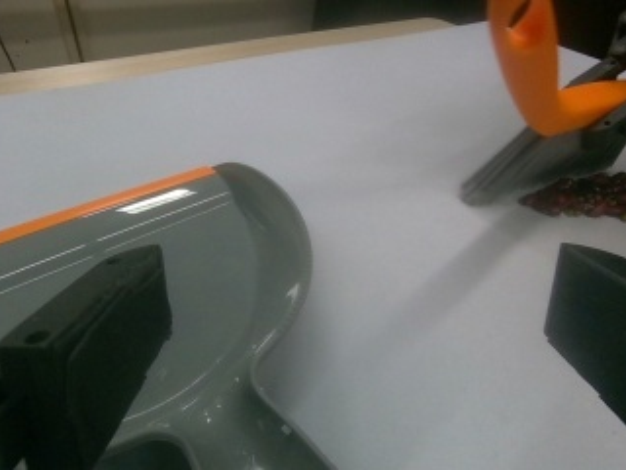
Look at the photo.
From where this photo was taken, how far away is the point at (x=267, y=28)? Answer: 62 in
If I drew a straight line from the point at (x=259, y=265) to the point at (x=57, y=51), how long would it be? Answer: 53 in
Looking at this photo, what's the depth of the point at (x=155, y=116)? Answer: 12 in
